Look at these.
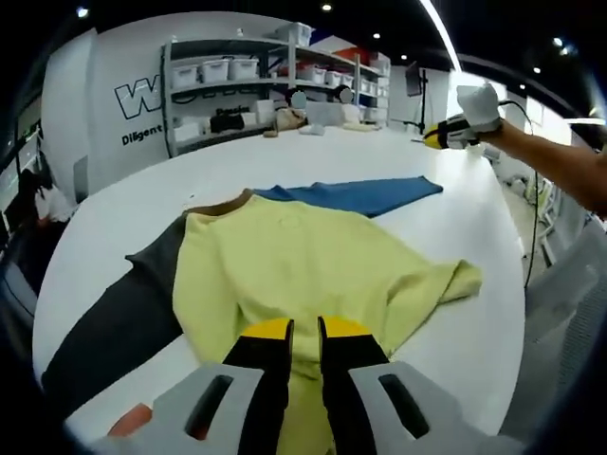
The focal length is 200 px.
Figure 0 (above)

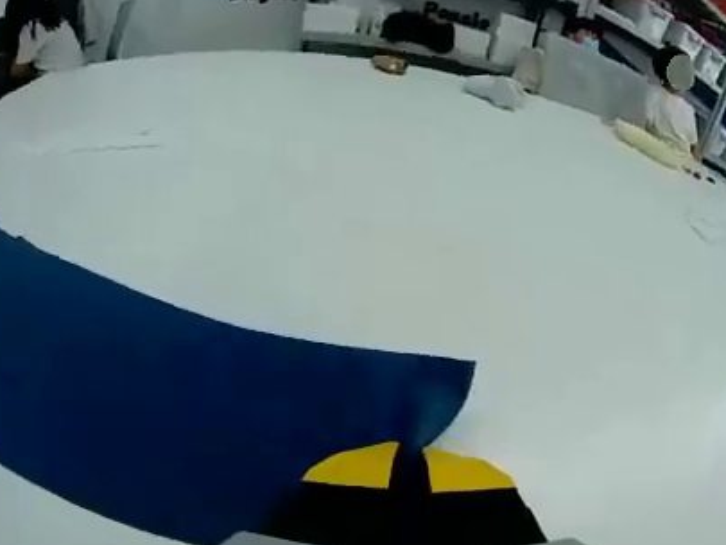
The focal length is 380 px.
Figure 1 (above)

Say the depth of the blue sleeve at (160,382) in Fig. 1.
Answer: around 5.6 inches
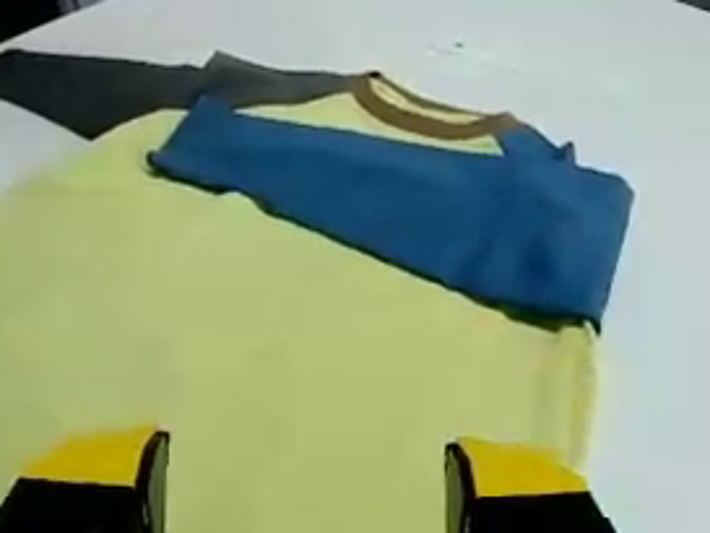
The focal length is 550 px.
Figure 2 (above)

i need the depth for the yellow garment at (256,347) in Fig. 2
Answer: around 9.6 inches
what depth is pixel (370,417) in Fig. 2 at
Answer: around 8.8 inches
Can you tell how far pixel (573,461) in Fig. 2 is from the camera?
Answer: around 8.2 inches
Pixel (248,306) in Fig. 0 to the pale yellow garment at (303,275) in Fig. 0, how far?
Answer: around 2.8 inches
